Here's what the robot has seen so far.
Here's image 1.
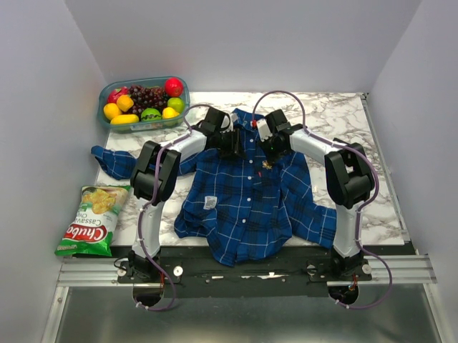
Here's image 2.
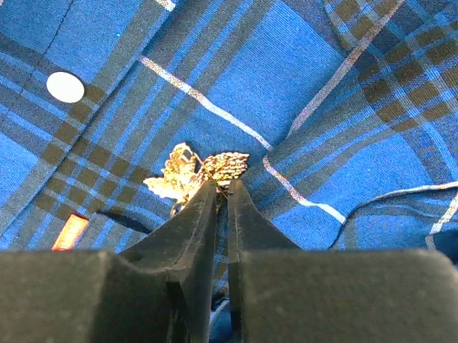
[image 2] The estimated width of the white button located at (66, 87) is fourteen millimetres.
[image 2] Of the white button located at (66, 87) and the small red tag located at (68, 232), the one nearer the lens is the white button.
